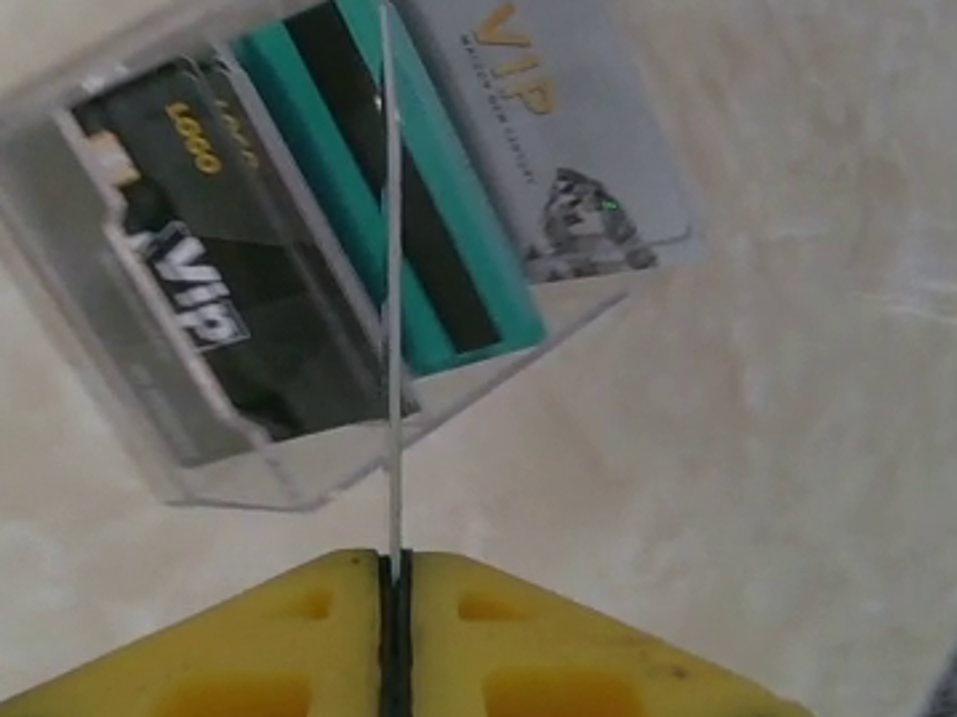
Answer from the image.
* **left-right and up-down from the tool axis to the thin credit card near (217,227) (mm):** 37 left / 27 down
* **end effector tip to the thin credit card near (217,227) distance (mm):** 136
